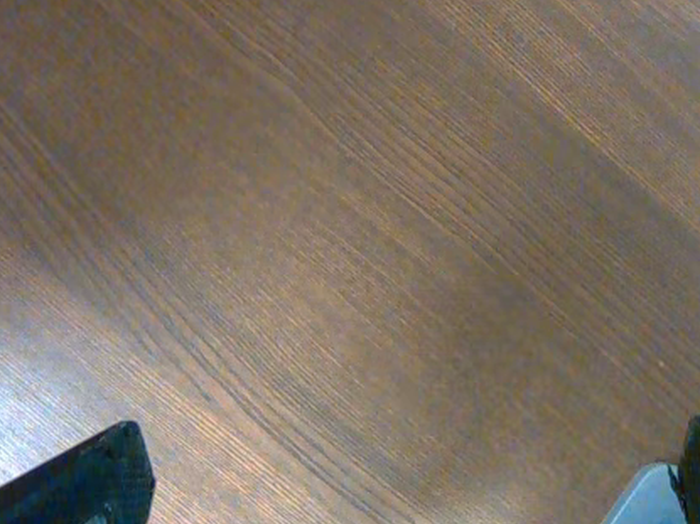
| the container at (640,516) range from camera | 31.3 cm. |
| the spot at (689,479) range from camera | 8.6 cm. |
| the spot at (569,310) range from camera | 32.8 cm. |
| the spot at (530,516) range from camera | 32.2 cm. |
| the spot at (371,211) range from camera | 34.0 cm. |
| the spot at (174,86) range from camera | 35.3 cm. |
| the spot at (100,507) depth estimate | 8.6 cm. |
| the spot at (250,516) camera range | 33.3 cm. |
